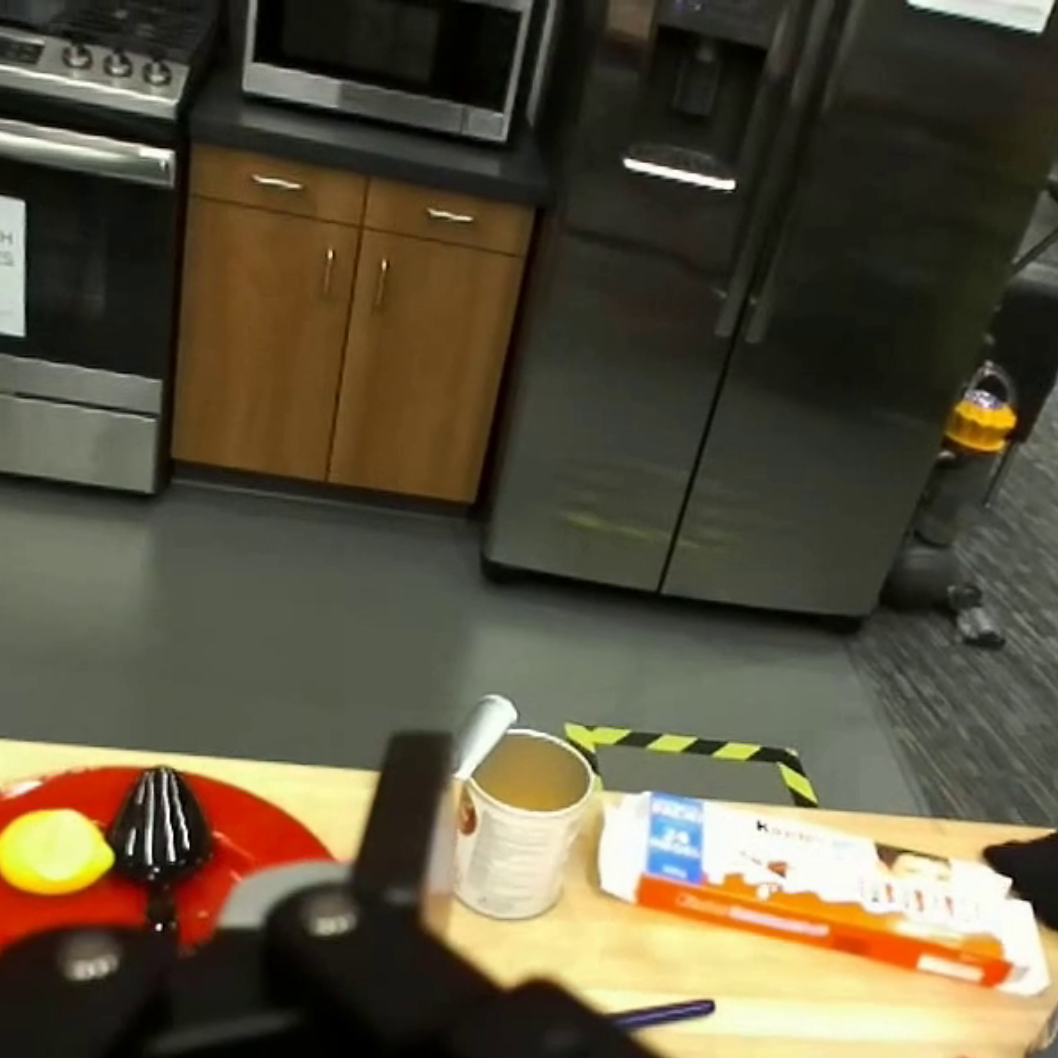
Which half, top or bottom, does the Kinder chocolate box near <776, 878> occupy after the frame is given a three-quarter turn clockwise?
top
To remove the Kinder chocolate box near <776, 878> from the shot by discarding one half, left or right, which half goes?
right
